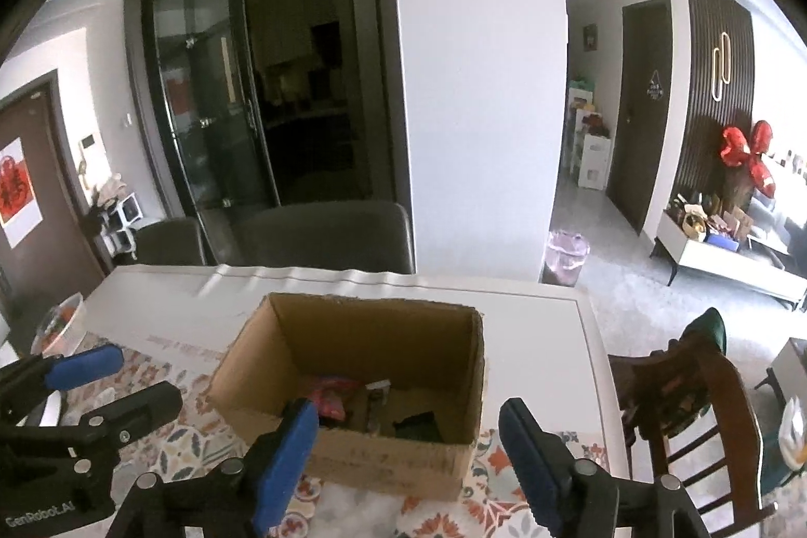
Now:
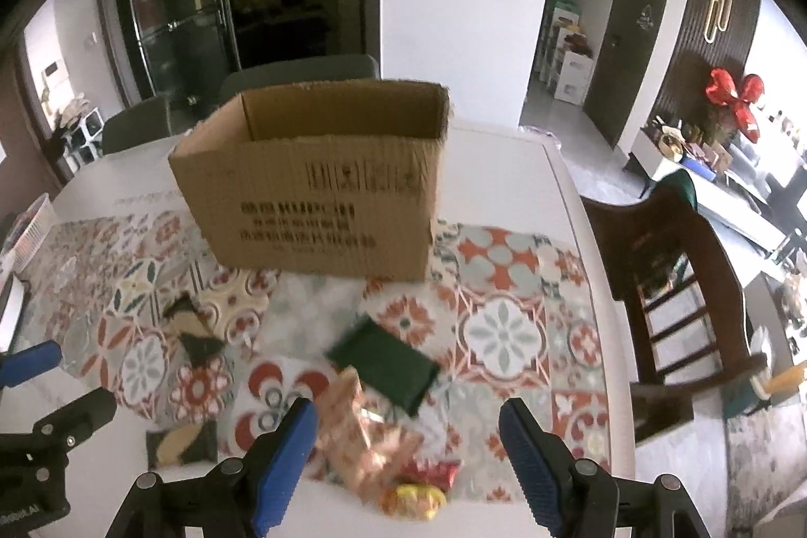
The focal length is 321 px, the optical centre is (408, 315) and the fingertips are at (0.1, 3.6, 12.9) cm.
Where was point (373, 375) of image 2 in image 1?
out of view
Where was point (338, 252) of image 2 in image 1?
[377, 482]
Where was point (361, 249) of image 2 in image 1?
[400, 486]
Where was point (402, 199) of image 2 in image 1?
[437, 472]
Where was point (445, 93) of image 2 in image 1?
[478, 319]
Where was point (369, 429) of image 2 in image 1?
out of view
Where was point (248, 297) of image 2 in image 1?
[296, 501]
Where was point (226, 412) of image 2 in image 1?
out of view
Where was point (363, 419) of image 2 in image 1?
out of view
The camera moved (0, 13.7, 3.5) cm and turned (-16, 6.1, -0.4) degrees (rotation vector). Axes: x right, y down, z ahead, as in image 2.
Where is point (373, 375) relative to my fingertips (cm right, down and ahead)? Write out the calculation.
Same point in image 1: out of view, so can't triangulate
Depth by eye ≈ 25.1 cm
Right of the camera = (x − centre x) × depth ÷ focal length = (373 − 408) × 25.1 ÷ 321 = -2.7 cm
Down from the camera = (y − centre y) × depth ÷ focal length = (375 − 315) × 25.1 ÷ 321 = 4.7 cm
From the fingertips = (right, down, depth) − fingertips = (-2.7, 4.7, 25.1) − (0.1, 3.6, 12.9) = (-2.8, 1.1, 12.2) cm
Between the fingers? no
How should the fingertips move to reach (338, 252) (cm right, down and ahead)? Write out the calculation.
Same point in image 1: (377, 482)
Lens distortion: too large to triangulate
Depth by eye ≈ 27.6 cm
Right of the camera ≈ -6.3 cm
Down from the camera ≈ -5.5 cm
From the fingertips = (right, down, depth) − fingertips = (-6.3, -5.5, 27.6) − (0.1, 3.6, 12.9) = (-6.4, -9.1, 14.7) cm
Between the fingers? no
